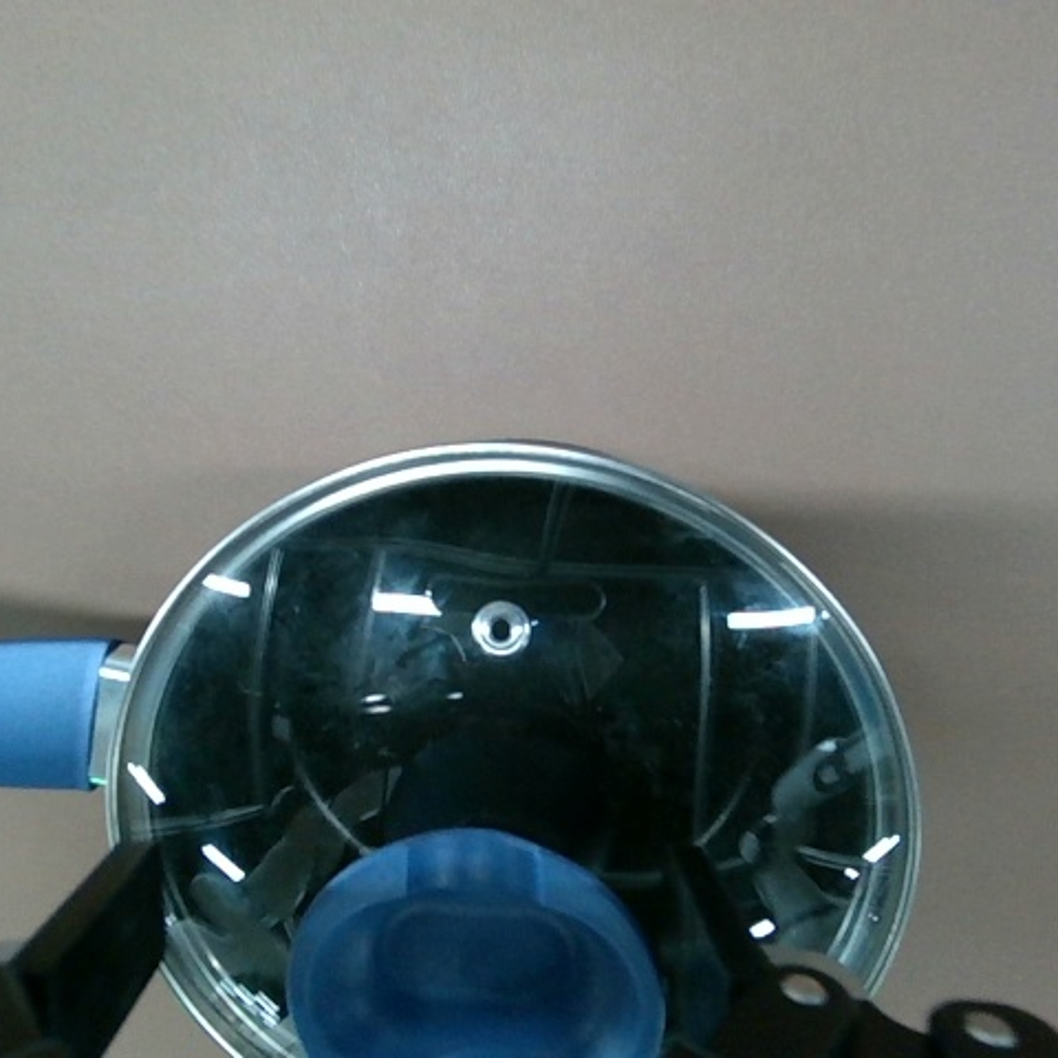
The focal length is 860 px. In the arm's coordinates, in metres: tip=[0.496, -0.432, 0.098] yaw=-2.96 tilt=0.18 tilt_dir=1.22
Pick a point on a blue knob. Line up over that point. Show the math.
Blue knob: pixel (477, 957)
Spot straight below the gripper: (416, 861)
Offset right in the image ≈ 0.014 m
Offset up in the image ≈ -0.001 m
Image right, in the arm's axes = (cos(yaw), sin(yaw)) = (cos(-2.96), sin(-2.96)) = (-0.984, -0.181)
Image up, in the arm's axes = (-sin(yaw), cos(yaw)) = (0.181, -0.984)
Move = offset right × image right + offset up × image up = 0.014 × (-0.984, -0.181) + (-0.001) × (0.181, -0.984) = (-0.014, -0.002) m
Target = tip + move = (0.496, -0.432) + (-0.014, -0.002) = (0.482, -0.434) m
Distance to move = √((-0.014)² + (-0.002)²) = 0.014 m
Lined up already (within 0.02 m)? 0.014 < 0.02, so yes
